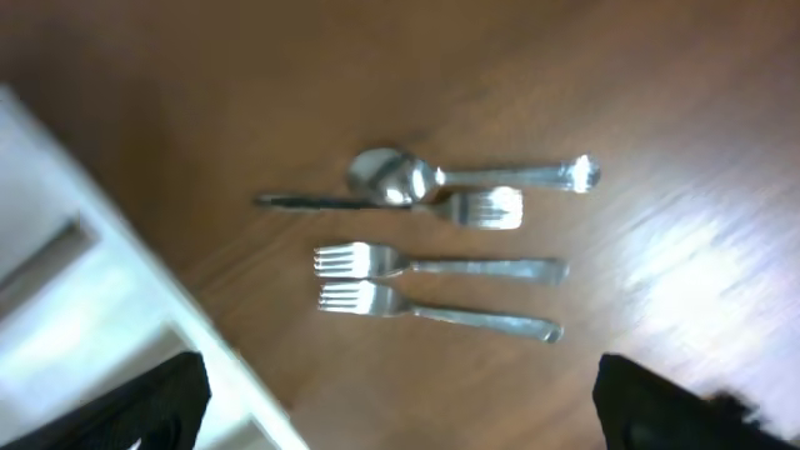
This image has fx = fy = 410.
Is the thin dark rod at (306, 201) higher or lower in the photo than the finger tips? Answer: Higher.
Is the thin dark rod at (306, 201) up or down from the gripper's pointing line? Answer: Down.
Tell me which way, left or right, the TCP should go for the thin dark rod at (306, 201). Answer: Left.
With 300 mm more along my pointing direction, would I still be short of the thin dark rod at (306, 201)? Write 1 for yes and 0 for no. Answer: 0
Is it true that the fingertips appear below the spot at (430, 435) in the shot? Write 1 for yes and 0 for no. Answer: 0.
